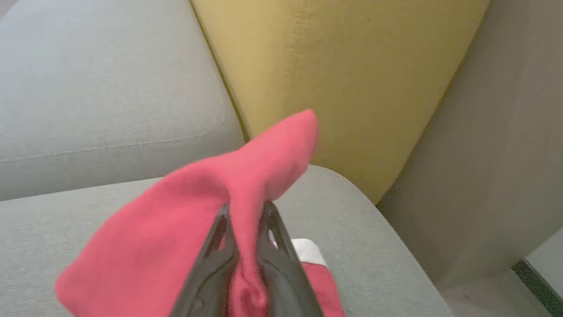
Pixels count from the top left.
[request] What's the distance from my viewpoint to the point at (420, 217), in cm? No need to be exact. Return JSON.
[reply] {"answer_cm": 66}
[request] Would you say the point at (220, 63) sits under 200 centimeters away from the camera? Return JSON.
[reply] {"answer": true}
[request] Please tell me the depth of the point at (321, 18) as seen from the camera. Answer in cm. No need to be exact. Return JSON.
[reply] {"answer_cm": 38}
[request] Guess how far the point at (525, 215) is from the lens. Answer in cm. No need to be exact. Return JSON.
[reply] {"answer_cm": 57}
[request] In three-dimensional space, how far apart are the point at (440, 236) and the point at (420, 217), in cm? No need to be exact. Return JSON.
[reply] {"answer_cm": 5}
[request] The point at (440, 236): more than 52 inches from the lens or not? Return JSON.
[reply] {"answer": false}
